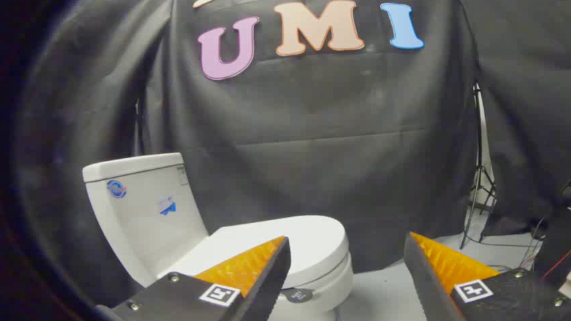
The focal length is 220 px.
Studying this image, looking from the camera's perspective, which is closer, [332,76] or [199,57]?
[332,76]

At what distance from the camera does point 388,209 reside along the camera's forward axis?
823 millimetres

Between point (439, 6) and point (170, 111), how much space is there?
145.0 cm

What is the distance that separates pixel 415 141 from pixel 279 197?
2.027ft

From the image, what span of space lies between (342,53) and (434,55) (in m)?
0.42

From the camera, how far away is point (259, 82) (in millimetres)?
883

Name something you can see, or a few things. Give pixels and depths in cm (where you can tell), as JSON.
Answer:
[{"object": "lid", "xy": [310, 245]}, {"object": "light stand", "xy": [478, 173], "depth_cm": 78.5}, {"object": "white toilet", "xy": [317, 302]}]

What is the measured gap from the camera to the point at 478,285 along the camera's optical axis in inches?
1.85

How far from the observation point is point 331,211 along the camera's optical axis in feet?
2.84

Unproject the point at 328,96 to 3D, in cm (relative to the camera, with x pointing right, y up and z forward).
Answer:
(16.1, 28.9, 83.2)

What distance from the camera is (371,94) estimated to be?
31.25 inches

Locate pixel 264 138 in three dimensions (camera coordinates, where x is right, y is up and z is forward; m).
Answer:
(-0.088, 0.098, 0.896)

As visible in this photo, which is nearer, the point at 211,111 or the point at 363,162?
the point at 363,162

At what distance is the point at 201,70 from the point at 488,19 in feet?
4.82

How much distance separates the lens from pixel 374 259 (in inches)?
33.86

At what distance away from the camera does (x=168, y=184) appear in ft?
2.06

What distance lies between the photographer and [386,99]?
778 millimetres
